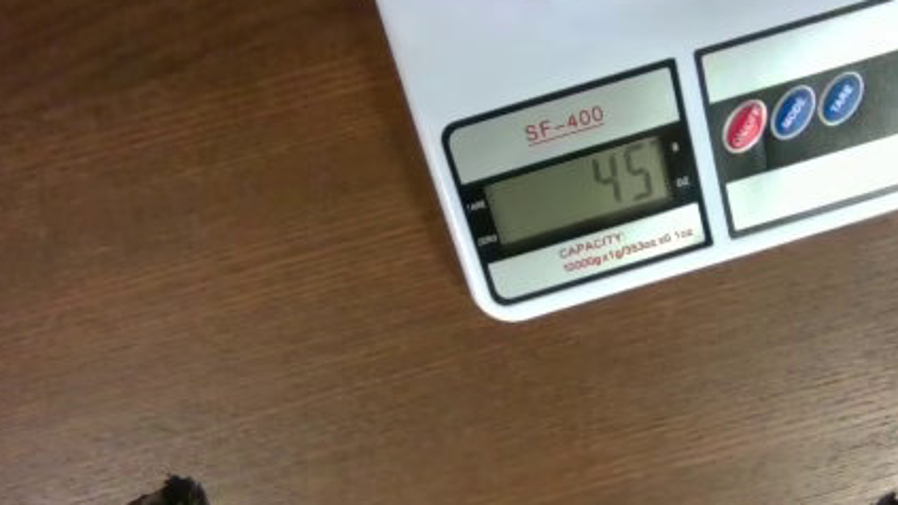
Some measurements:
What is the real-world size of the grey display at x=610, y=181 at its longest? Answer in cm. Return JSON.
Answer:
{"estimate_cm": 5.1}
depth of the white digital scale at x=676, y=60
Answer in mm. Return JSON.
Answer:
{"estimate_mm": 190}
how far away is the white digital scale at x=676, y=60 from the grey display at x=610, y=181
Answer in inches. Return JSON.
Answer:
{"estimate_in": 1.5}
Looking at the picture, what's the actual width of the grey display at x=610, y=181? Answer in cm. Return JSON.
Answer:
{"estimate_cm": 1.7}
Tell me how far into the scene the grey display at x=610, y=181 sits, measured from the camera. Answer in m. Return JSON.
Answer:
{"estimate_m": 0.199}
